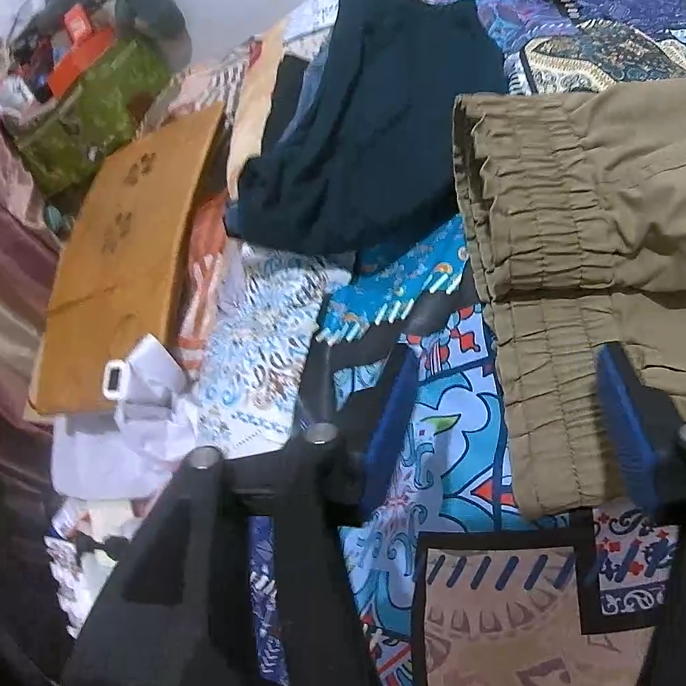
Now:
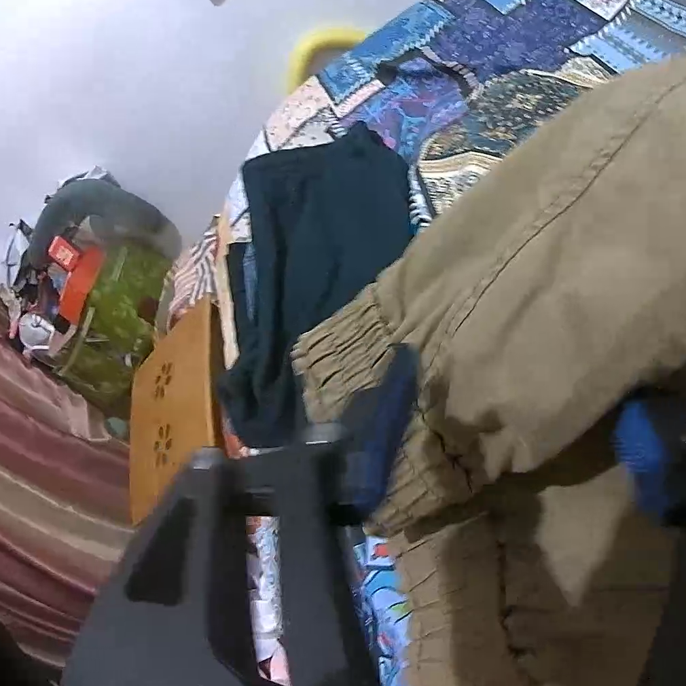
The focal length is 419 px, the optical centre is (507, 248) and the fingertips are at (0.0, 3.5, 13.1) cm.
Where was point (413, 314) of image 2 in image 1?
[599, 134]
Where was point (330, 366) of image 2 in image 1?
[501, 127]
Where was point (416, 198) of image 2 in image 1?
[519, 77]
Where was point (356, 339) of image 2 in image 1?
[534, 121]
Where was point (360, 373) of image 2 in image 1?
[539, 149]
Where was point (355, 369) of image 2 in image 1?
[533, 143]
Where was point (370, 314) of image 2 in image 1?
[553, 112]
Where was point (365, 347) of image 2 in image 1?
[545, 132]
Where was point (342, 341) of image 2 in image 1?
[515, 115]
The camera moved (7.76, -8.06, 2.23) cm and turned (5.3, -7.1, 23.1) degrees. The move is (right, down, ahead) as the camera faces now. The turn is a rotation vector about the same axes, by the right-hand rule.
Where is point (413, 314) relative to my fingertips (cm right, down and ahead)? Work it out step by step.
In image 1: (599, 134)
Lens distortion: small
With the camera's turn undone = (599, 134) rotated by (-5.3, 7.1, -23.1) degrees = (605, 134)
Disparity in x = 605 - 413 = 192 px
Pixels from centre = 605 - 507 = 98 px
Depth = (focal length × move right - pixels from centre × move ahead) / disparity = (419 × 7.76 - 98 × 2.23) / 192 = (3251.44 - 218.54) / 192 = 3032.9 / 192 = 15.8 cm
Right of the camera ≈ -3.7 cm
Down from the camera ≈ 2.6 cm
From the fingertips = (right, down, depth) - fingertips = (-3.7, 2.6, 15.8) - (0.0, 3.5, 13.1) = (-3.7, -0.9, 2.7) cm
Is that point where the fingertips would close? no
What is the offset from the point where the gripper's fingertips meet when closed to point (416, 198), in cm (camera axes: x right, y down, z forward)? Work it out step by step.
In image 1: (519, 77)
Lens distortion: small
With the camera's turn undone = (519, 77) rotated by (-5.3, 7.1, -23.1) degrees = (510, 118)
Disparity in x = 510 - 416 = 94 px
Pixels from centre = 510 - 507 = 3 px
Depth = (focal length × move right - pixels from centre × move ahead) / disparity = (419 × 7.76 - 3 × 2.23) / 94 = (3251.44 - 6.69) / 94 = 3244.75 / 94 = 34.5 cm
Right of the camera ≈ -7.7 cm
Down from the camera ≈ -4.2 cm
From the fingertips = (right, down, depth) - fingertips = (-7.7, -4.2, 34.5) - (0.0, 3.5, 13.1) = (-7.7, -7.7, 21.4) cm
Is that point where the fingertips would close? no
